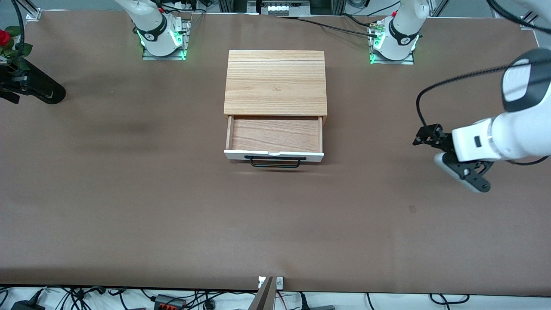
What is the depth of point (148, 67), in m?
1.25
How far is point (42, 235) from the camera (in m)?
1.02
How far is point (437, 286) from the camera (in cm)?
96.2
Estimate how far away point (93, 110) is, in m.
1.19
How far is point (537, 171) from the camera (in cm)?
109.4
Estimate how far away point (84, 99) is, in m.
1.21
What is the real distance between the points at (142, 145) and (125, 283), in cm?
51.2
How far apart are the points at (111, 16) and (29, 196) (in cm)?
87.6
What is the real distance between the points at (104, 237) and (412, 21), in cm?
139.4
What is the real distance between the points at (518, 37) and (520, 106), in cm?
121.6
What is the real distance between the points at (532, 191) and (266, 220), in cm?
101.3
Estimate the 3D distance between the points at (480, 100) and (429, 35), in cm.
37.6
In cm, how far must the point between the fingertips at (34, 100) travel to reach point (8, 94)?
4.8
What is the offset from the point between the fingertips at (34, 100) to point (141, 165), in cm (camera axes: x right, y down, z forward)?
6.0, 17.4, 42.1
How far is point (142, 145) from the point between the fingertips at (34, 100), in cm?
46.2
